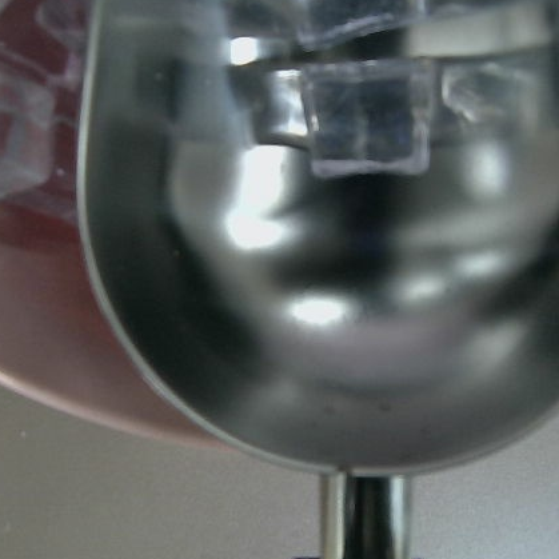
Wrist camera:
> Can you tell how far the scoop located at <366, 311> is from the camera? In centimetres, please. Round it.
12
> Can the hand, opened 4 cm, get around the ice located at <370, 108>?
Yes
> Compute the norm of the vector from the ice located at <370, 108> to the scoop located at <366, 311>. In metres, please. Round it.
0.04
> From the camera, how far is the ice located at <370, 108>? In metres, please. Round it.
0.12
